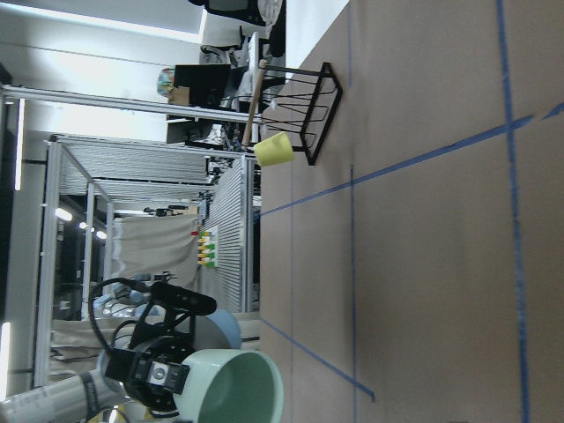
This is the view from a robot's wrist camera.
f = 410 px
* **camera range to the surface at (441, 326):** 0.561 m.
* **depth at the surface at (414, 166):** 0.635 m.
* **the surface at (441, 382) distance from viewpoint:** 0.555 m.
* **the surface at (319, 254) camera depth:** 1.007 m.
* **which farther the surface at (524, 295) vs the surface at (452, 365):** The surface at (452, 365).
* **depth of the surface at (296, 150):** 1.102 m.
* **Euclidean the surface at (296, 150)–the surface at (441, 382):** 0.700 m.
